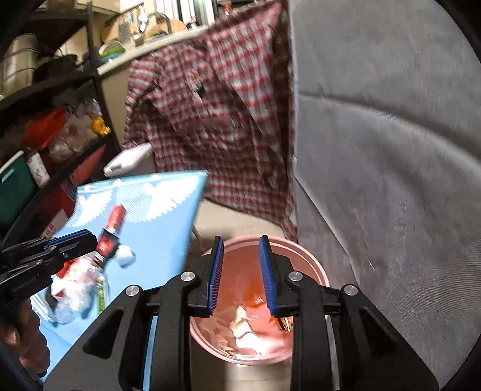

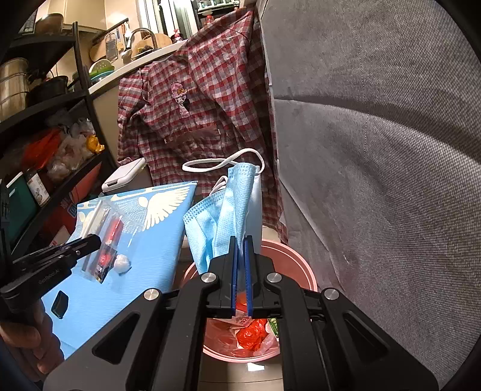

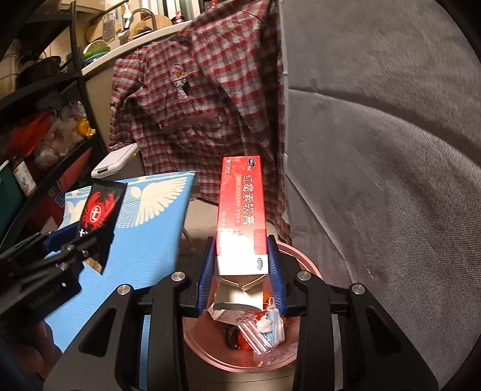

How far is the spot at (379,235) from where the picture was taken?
132 millimetres
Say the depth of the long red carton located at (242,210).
129 millimetres
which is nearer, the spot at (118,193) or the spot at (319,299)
The spot at (319,299)
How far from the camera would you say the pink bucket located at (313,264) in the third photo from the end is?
303 millimetres
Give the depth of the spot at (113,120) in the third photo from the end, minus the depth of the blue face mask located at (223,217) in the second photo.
598 millimetres
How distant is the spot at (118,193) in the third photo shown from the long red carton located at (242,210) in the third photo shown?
109 millimetres
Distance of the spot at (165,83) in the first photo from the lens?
623 millimetres
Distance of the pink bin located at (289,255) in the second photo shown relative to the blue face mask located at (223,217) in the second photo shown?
252 millimetres
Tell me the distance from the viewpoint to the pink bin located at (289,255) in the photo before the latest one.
339 millimetres
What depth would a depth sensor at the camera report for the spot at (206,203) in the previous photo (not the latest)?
147 millimetres
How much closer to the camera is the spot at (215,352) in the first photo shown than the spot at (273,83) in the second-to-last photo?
131 millimetres
